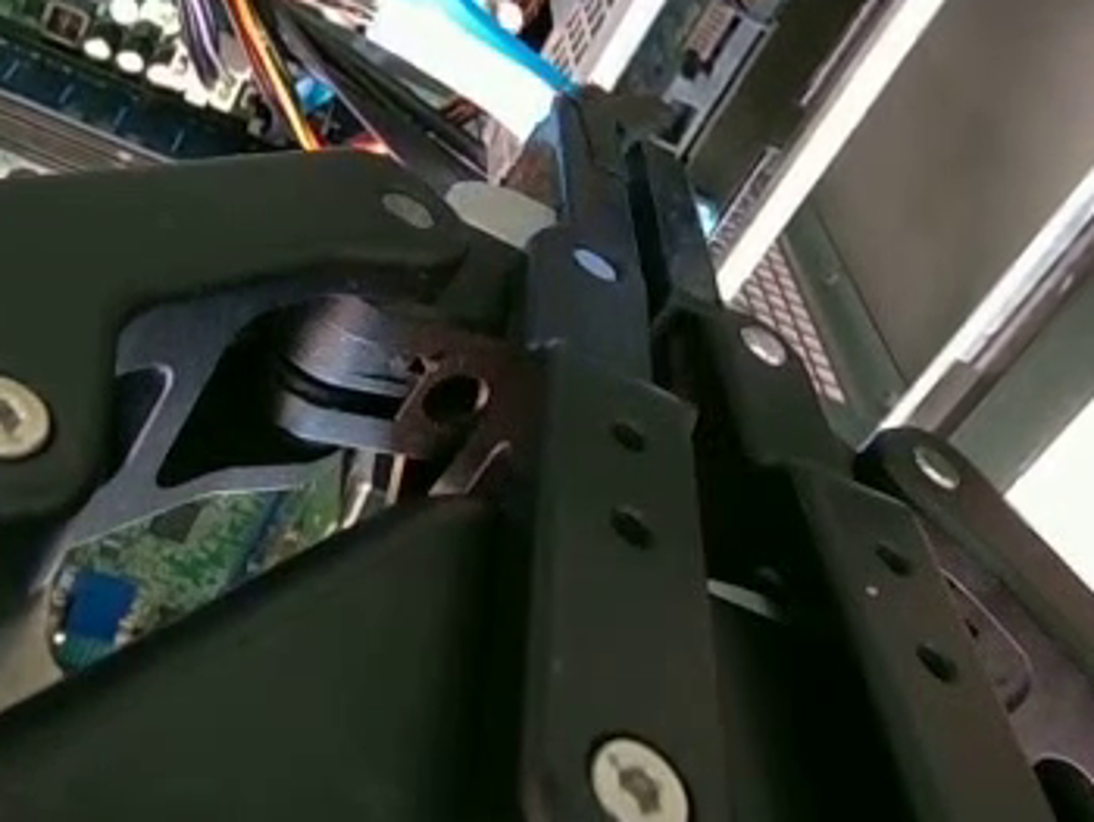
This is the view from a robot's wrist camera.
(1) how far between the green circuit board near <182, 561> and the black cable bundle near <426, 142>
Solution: About 8.9 inches.
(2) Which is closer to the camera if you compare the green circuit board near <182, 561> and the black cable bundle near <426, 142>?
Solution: The black cable bundle.
